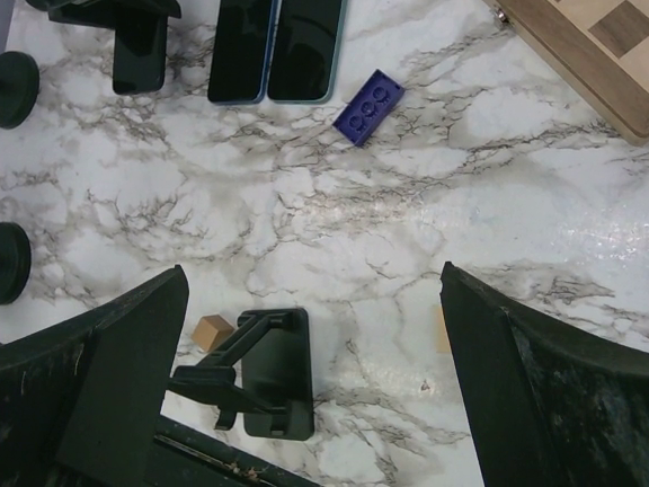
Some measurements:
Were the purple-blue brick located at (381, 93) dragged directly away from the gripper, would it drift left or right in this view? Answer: right
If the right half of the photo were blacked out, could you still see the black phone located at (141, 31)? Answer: yes
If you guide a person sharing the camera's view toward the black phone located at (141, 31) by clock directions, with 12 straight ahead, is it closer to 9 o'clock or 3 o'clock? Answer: 9 o'clock
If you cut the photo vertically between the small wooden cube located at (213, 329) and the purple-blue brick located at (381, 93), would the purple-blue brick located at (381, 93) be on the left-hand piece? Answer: no
